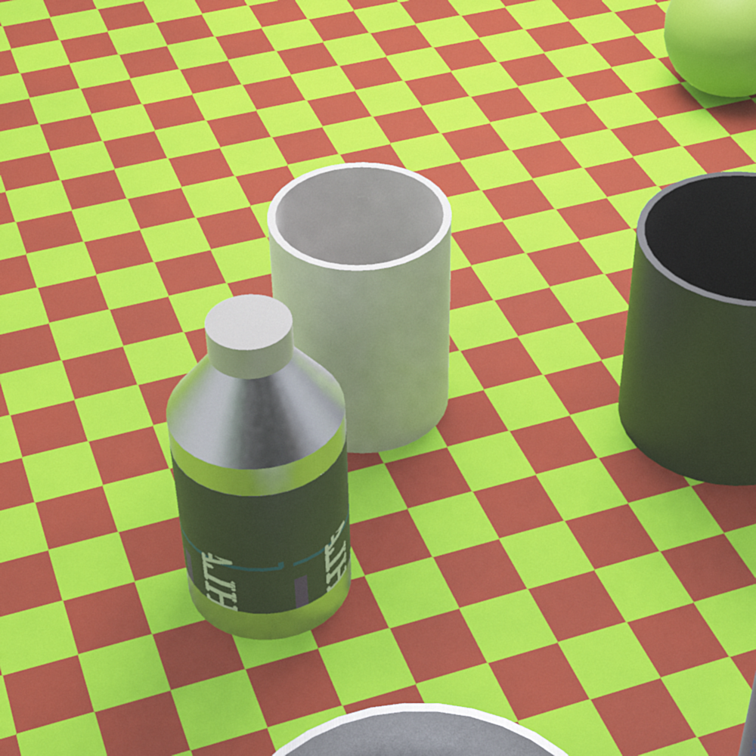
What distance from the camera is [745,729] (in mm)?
507

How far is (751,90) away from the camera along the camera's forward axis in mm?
899

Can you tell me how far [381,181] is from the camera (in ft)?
2.31

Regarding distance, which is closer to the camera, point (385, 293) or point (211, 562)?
point (211, 562)

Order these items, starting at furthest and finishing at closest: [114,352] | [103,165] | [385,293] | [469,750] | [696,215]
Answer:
[103,165] > [114,352] > [696,215] > [385,293] > [469,750]

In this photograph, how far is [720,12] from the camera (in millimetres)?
875

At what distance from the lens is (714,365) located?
65.6 centimetres

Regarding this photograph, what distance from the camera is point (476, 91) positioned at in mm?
930

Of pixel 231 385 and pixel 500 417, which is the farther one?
pixel 500 417

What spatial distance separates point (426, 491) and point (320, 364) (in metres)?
0.07

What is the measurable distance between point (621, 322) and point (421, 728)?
0.27 metres

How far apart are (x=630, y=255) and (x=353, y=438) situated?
7.51 inches

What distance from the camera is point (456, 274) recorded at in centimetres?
80.6

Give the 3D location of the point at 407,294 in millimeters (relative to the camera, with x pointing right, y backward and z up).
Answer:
(12, -664, 33)

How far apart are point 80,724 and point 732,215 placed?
33.9cm

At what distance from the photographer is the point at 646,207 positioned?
2.238 feet

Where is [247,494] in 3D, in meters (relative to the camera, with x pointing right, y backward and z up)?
(-0.045, -0.585, -0.040)
